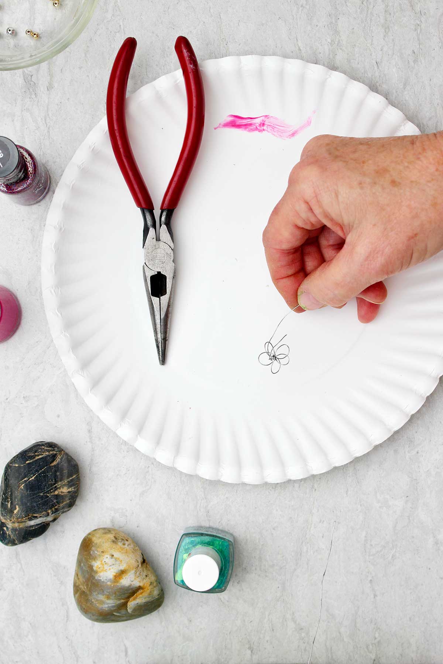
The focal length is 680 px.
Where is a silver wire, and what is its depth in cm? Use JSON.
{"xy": [275, 350], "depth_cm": 35.6}
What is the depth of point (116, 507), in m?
0.366
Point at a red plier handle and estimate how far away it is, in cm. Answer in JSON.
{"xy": [122, 131], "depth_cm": 34.0}
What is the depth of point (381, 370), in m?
0.354
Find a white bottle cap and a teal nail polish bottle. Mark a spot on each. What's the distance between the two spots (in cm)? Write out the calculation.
White bottle cap: pixel (202, 569), depth ≈ 33.4 cm
Teal nail polish bottle: pixel (204, 560), depth ≈ 33.5 cm
Offset across the image ≈ 0.4 cm
Depth offset = 33.5 - 33.4 = 0.1 cm
Straight-line distance = √(offset across the image² + depth offset²) = √(0.4² + 0.1²) = 0.4 cm
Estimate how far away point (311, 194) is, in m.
0.303
